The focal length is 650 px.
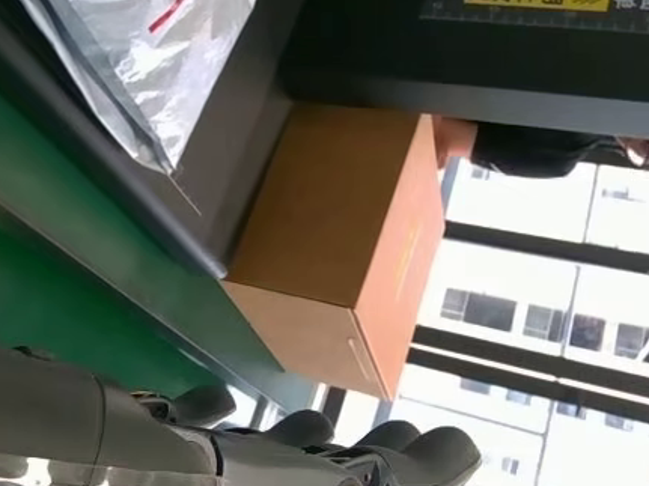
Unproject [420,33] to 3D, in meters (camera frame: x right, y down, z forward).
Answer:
(0.066, -0.143, 0.449)

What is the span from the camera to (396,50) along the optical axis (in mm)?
447

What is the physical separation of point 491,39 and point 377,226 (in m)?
0.147

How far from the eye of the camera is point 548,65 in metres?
0.420

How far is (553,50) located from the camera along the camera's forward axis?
16.65 inches

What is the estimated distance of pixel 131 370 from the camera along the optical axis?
494 millimetres

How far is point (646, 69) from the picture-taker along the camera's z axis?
405 millimetres

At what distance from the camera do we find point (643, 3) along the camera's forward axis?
0.421 m

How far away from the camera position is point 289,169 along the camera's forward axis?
19.17 inches

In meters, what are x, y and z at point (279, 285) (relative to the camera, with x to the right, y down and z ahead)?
(-0.032, 0.030, 0.461)

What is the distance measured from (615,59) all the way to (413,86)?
0.413ft

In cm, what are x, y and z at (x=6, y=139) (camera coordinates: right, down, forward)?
(-14.7, -4.8, 29.7)

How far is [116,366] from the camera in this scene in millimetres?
476

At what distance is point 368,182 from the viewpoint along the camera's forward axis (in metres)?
0.480
